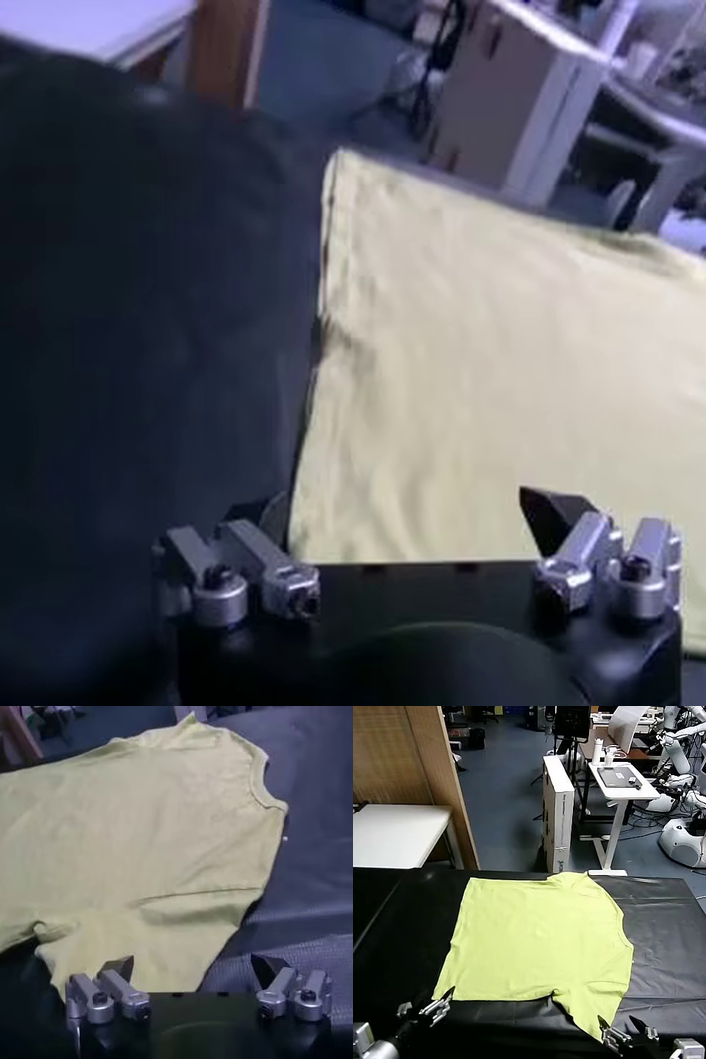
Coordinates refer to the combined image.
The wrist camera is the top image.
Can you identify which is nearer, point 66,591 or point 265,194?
point 66,591

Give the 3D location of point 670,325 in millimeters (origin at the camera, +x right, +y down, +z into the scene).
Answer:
(278, -24, 535)

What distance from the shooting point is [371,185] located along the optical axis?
0.58m

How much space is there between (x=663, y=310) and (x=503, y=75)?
3.368 ft

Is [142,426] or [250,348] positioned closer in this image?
[142,426]

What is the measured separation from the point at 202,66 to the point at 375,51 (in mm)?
3985

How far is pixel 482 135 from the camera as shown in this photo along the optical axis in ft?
4.85

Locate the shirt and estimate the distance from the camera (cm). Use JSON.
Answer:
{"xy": [594, 384], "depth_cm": 42.5}

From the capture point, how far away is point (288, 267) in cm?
43.5

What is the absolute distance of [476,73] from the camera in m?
1.57

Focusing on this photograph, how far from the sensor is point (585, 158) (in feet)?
12.40

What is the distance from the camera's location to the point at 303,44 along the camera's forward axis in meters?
4.27

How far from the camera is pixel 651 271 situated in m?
0.61

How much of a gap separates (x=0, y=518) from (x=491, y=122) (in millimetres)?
1396

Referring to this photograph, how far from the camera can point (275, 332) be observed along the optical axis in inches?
14.75

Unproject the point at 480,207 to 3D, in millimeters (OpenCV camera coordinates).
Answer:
(126, -142, 614)

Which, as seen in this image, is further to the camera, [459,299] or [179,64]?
[179,64]

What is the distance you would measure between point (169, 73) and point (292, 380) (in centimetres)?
100.4
